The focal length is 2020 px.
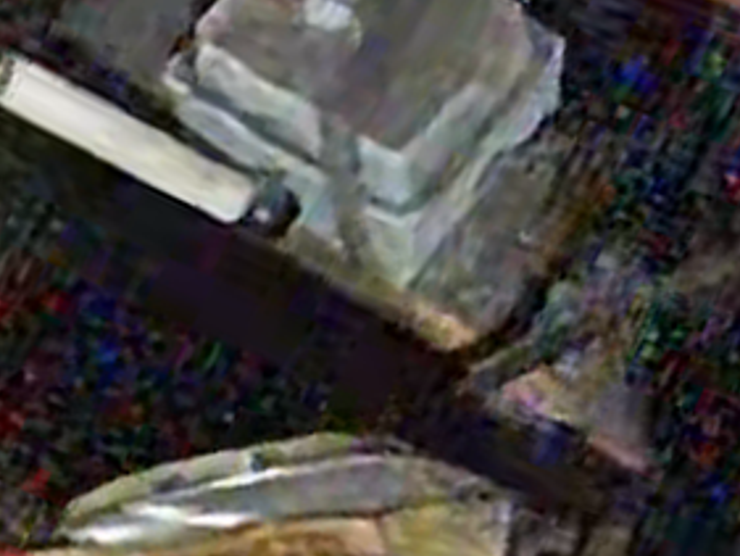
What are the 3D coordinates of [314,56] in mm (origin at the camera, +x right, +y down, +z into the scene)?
(-22, -89, 822)

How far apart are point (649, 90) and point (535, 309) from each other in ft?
0.322

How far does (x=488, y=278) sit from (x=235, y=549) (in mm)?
213

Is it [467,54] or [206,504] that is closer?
[206,504]

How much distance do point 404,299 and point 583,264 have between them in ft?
0.242

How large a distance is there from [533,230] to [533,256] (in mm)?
10

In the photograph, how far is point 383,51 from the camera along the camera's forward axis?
31.96 inches

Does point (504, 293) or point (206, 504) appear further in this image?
point (504, 293)

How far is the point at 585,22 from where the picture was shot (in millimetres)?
768

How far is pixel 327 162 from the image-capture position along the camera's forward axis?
785 millimetres

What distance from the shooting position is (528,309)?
31.41 inches

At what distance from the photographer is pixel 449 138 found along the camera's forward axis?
32.55 inches

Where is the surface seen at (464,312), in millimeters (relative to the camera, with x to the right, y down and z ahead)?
(38, 14, 802)

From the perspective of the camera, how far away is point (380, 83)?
2.695 ft

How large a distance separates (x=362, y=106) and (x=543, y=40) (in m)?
0.085

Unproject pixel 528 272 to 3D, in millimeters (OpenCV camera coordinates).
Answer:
(62, -2, 795)

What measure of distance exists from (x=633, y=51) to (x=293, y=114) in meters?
0.132

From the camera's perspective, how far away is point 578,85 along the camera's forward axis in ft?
2.546

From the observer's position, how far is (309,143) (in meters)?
0.783

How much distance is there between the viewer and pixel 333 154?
783 millimetres
